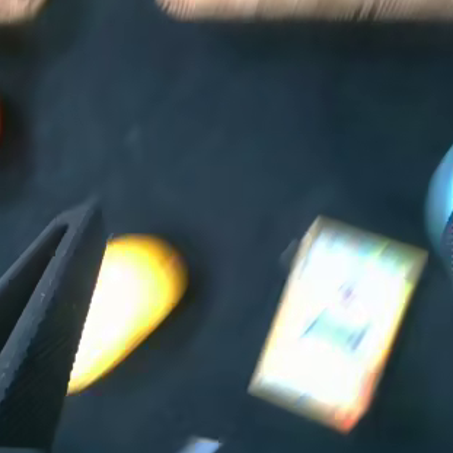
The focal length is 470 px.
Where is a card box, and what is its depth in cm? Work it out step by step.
Location: (341, 324)
Opposite edges: (280, 301), (393, 345)
Apparent size = √((393 − 280)² + (345 − 301)²) = 121 px
Physical size ≈ 6.5 cm
Distance from the camera = focal length × physical size ÷ apparent size = 470 × 6.5 ÷ 121 = 25.2 cm
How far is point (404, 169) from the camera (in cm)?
25.9
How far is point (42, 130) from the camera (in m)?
0.316
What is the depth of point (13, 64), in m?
0.318
